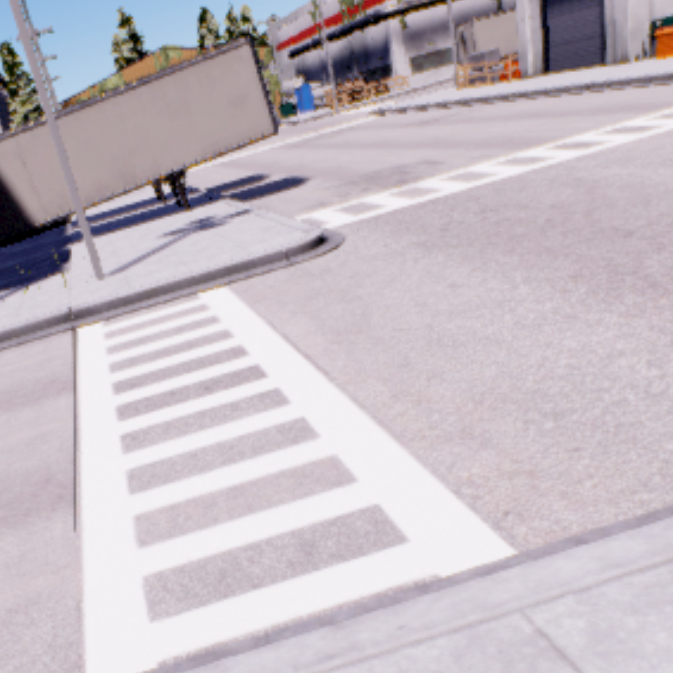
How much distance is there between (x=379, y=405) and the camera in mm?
7663

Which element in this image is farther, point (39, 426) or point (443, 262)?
point (443, 262)

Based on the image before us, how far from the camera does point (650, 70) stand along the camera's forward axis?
32.8m

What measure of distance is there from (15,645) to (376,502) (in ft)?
9.39

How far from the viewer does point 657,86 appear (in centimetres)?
2932

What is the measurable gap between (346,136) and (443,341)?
3574cm

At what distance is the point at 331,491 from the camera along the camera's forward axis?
20.1ft

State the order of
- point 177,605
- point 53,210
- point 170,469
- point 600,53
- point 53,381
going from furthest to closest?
point 600,53, point 53,210, point 53,381, point 170,469, point 177,605

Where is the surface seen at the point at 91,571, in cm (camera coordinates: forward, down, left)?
(551, 183, 191)

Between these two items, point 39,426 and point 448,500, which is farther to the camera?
point 39,426

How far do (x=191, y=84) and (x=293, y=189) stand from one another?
462 cm

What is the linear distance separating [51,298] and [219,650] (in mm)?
13112

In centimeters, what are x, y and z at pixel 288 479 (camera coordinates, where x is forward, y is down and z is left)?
(647, 125, 42)

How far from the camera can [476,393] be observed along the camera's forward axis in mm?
7500

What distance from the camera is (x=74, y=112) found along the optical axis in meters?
23.5

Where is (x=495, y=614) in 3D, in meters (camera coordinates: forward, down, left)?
(3.96, 1.47, -0.82)

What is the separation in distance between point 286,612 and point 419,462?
2071 millimetres

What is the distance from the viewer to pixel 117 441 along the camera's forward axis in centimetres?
807

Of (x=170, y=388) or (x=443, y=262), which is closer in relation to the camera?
(x=170, y=388)

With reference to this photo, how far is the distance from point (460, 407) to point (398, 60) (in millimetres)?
76396

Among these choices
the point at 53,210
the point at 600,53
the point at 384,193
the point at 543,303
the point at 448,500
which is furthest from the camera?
the point at 600,53

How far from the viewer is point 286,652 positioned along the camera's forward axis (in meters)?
3.86

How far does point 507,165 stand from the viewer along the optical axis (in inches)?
812
